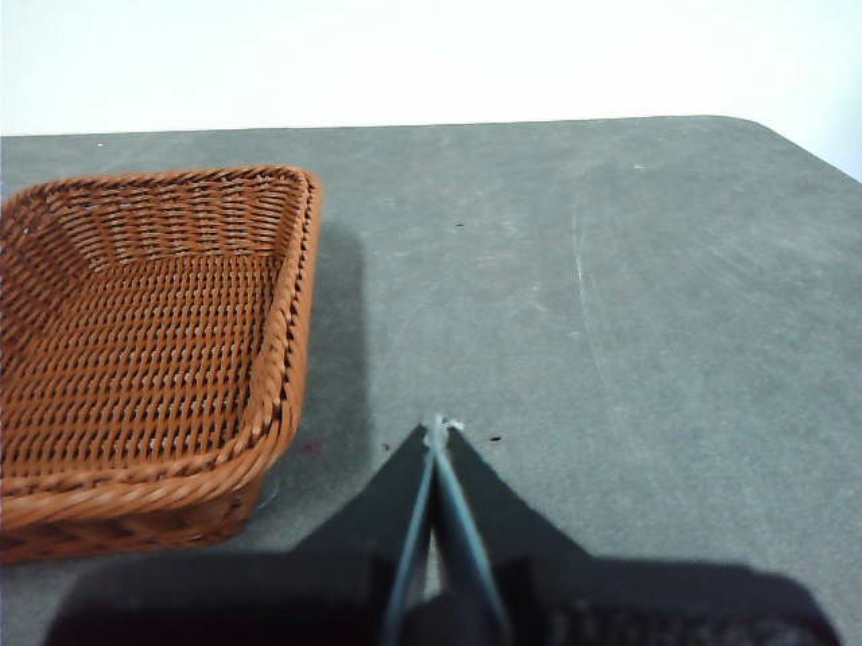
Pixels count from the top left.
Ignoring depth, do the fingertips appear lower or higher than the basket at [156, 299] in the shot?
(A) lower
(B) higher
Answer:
A
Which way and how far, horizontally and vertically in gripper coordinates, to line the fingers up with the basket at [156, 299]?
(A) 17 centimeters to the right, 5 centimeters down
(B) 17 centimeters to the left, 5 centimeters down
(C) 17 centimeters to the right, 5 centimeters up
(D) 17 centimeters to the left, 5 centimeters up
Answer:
B
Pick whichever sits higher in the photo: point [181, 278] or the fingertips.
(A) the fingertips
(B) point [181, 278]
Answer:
B
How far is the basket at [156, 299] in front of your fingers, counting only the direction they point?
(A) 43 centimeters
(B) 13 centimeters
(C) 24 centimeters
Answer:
C
